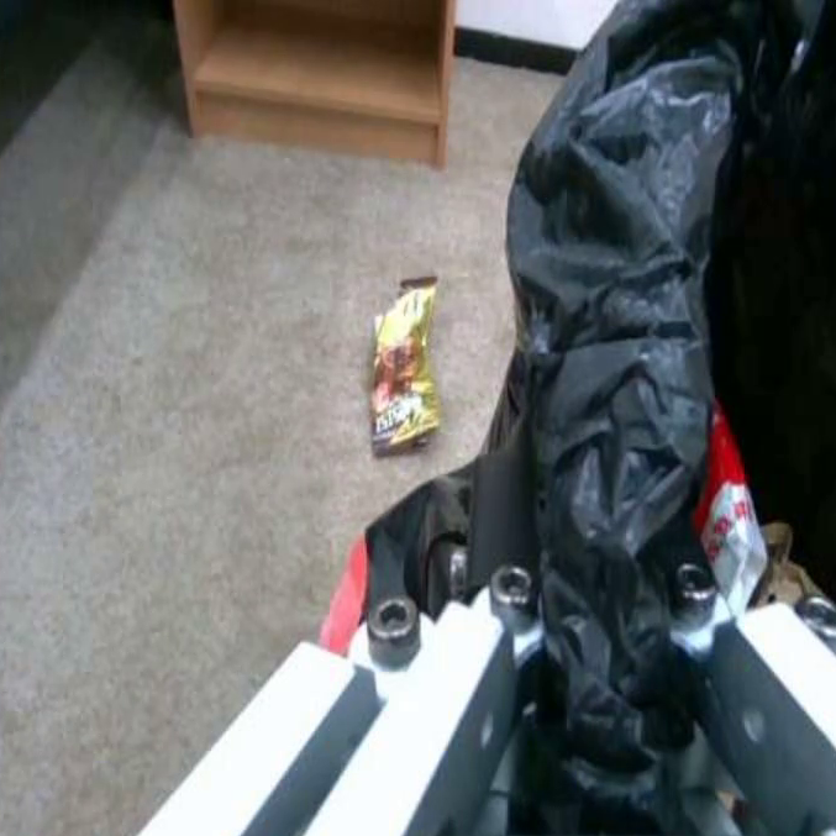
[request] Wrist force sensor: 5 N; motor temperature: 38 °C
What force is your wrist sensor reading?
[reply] My wrist sensor is reading 5 N.
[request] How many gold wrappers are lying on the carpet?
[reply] There is one gold wrapper on the carpet.
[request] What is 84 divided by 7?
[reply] 84 divided by 7 is 12.
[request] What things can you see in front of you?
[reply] Shiny packet, wooden furniture, black plastic, red-and-white packaging, carpet, metal gripper parts
[request] What is the distance between the camera and the gold snack wrapper at pixel (405, 368) (m)? Answer in a sentence.
[reply] It's 0.682 meters away.
[request] How wide does the hand have to open to take the gold snack wrapper at pixel (405, 368) (m)? Tell me briefly.
[reply] Approximately 0.070 meters.
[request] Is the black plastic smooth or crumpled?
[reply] The black plastic is crumpled.
